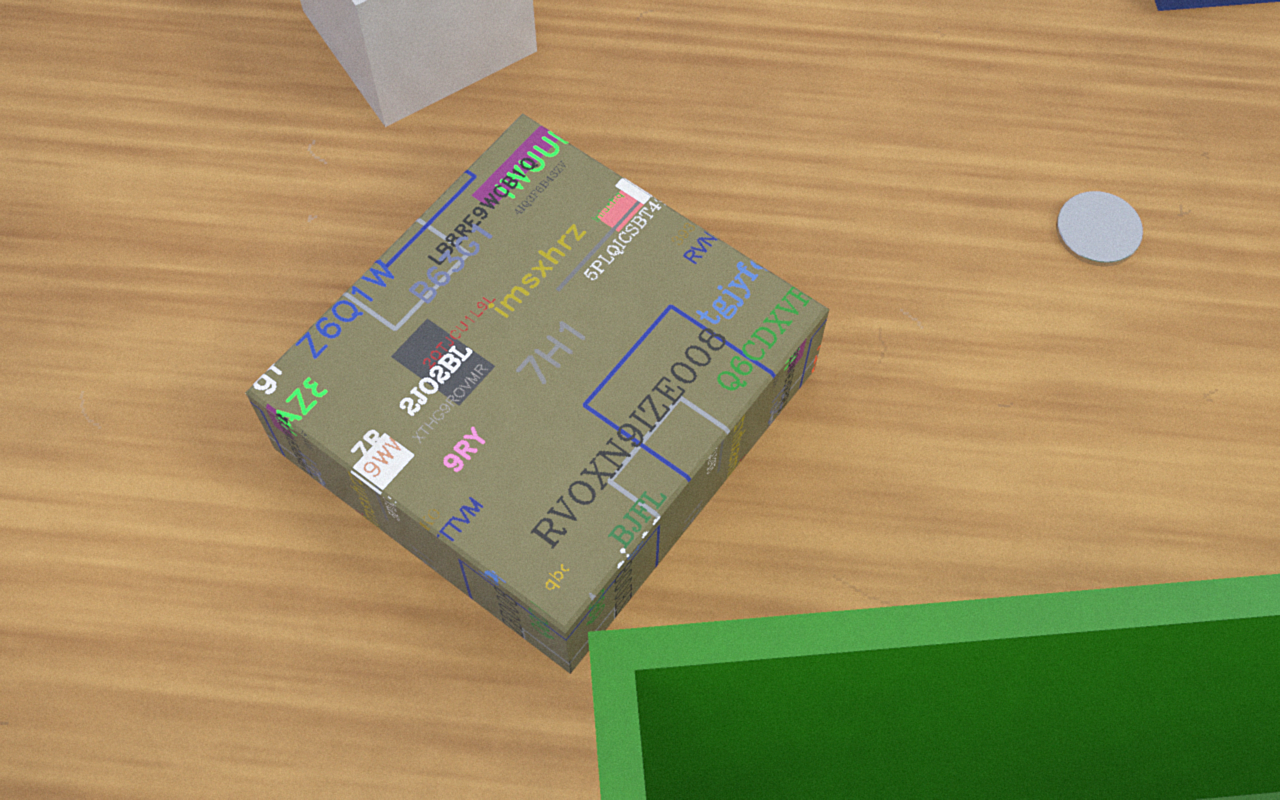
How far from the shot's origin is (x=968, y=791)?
243 mm

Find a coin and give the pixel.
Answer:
[1099, 228]

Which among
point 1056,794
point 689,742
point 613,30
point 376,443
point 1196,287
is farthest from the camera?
point 613,30

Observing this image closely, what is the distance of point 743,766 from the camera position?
21.0 cm

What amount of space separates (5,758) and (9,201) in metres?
0.127

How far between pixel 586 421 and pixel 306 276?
8.4 cm

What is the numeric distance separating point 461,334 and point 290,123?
89mm

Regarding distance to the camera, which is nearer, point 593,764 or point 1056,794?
point 1056,794

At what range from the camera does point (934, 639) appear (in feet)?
0.533

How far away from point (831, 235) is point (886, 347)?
30mm

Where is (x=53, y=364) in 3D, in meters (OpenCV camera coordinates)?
(-0.125, -0.008, 0.313)

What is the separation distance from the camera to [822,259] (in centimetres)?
32.6

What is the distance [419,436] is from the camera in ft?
0.903

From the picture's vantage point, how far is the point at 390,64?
0.324 meters

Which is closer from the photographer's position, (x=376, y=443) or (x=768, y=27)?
(x=376, y=443)

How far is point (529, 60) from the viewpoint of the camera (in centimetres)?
35.0

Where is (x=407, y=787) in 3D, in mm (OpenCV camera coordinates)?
(-43, 72, 274)

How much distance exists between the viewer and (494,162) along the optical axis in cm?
30.3
